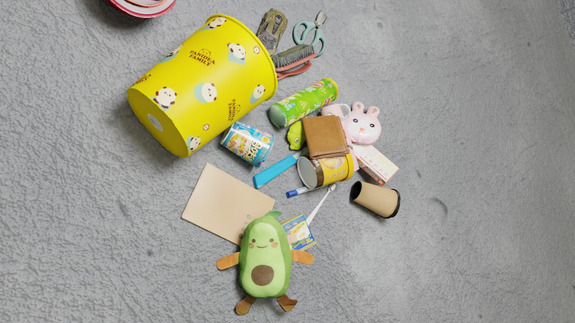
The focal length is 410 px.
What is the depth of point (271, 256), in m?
0.915
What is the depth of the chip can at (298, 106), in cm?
113.8
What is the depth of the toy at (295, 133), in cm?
113.6
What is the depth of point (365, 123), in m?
1.210
